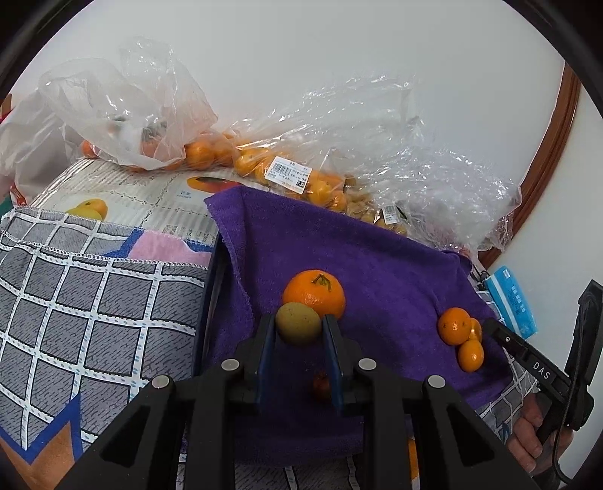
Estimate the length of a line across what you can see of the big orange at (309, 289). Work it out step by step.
True span ≈ 4.0 cm
Endpoints: (289, 282), (345, 302)
Apparent span = √((345 − 289)² + (302 − 282)²) = 59 px
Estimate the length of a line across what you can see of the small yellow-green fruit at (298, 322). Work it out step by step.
True span ≈ 2.2 cm
Endpoints: (298, 302), (298, 345)
Apparent span = 345 − 302 = 43 px
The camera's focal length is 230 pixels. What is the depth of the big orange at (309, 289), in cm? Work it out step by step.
Distance = focal length × true span ÷ apparent span = 230 × 4.0 ÷ 59 = 15.6 cm
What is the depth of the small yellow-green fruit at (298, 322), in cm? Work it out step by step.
Distance = focal length × true span ÷ apparent span = 230 × 2.2 ÷ 43 = 11.8 cm
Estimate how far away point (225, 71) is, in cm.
25.3
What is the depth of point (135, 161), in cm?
19.4
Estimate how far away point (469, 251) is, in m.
0.389
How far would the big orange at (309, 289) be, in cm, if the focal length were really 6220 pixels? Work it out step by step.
Distance = focal length × true span ÷ apparent span = 6220 × 4.0 ÷ 59 = 421.7 cm
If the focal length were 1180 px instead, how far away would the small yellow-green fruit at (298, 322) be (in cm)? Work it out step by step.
Distance = focal length × true span ÷ apparent span = 1180 × 2.2 ÷ 43 = 60.4 cm
